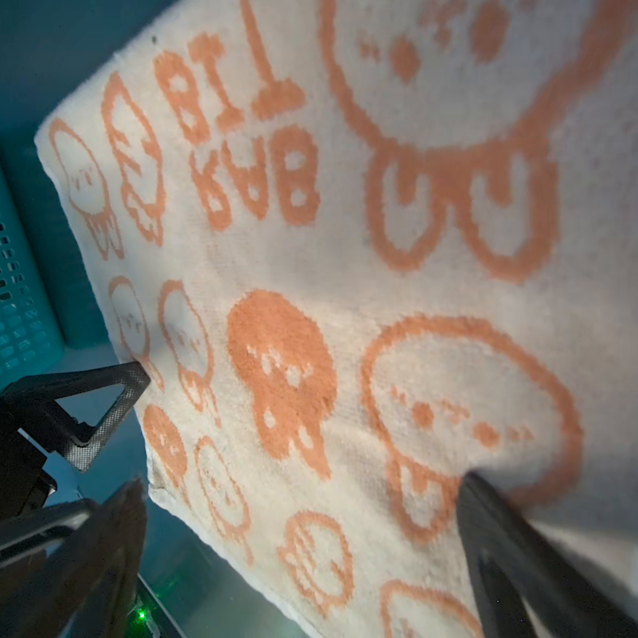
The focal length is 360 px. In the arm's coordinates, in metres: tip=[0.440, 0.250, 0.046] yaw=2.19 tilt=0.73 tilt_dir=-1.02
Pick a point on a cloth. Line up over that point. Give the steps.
Cloth: pixel (388, 204)
Where the gripper would land: (342, 445)
Error right in the image ≈ 0.007 m
Error up in the image ≈ 0.070 m
Image right, in the arm's axes = (cos(yaw), sin(yaw)) = (cos(2.19), sin(2.19)) = (-0.580, 0.814)
Image up, in the arm's axes = (-sin(yaw), cos(yaw)) = (-0.814, -0.580)
Move = error right × image right + error up × image up = 0.007 × (-0.580, 0.814) + 0.070 × (-0.814, -0.580) = (-0.061, -0.035) m
New position = tip + move = (0.440, 0.250) + (-0.061, -0.035) = (0.379, 0.215) m
Length of the move = √((-0.061)² + (-0.035)²) = 0.070 m
Lined up to begin with (within 0.02 m)? 0.070 ≥ 0.02, so no
